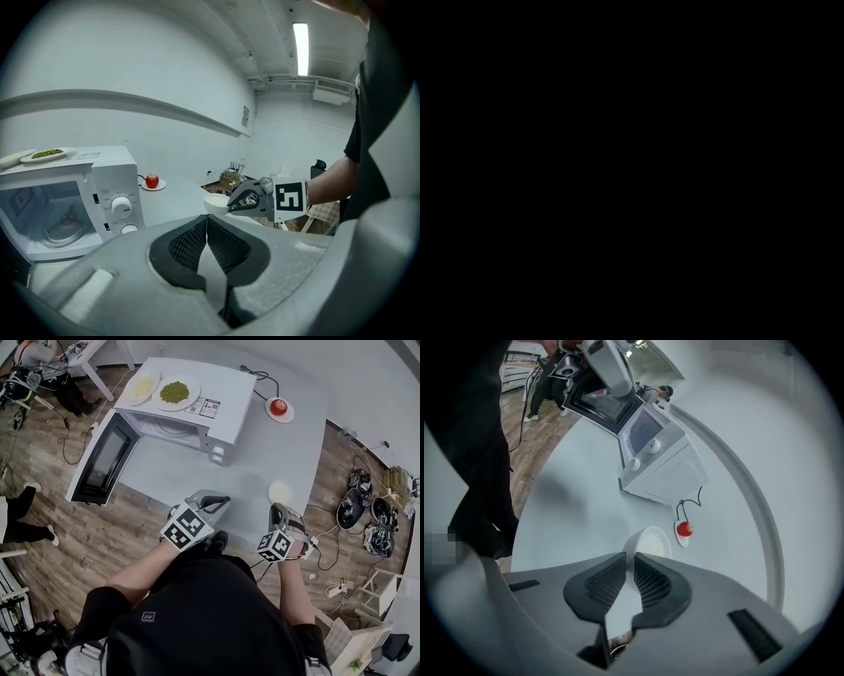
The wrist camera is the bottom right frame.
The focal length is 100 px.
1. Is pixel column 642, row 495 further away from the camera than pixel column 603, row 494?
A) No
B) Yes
B
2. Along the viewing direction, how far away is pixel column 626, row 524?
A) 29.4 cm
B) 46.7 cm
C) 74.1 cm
A
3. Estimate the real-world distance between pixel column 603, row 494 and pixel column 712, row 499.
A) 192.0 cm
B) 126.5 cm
B
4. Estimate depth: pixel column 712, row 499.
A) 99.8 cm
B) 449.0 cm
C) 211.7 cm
A
